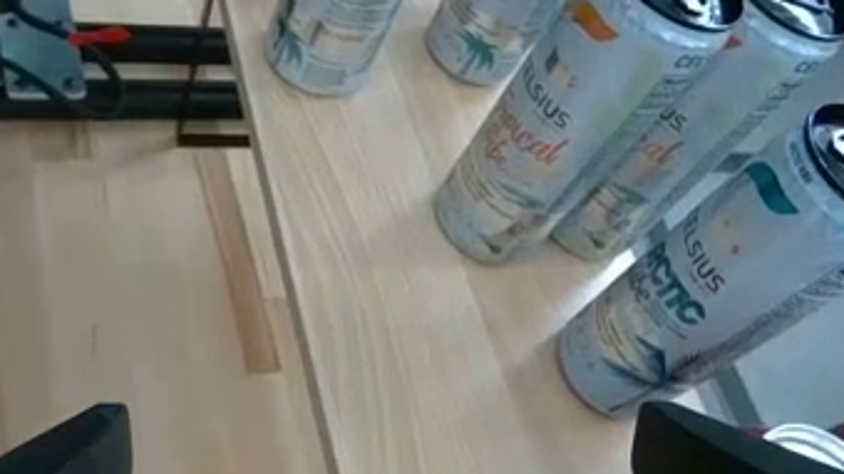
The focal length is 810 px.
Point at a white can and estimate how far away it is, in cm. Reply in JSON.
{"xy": [654, 11], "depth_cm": 27.2}
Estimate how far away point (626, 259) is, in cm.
42.0
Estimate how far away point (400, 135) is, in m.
0.42
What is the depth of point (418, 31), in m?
0.47
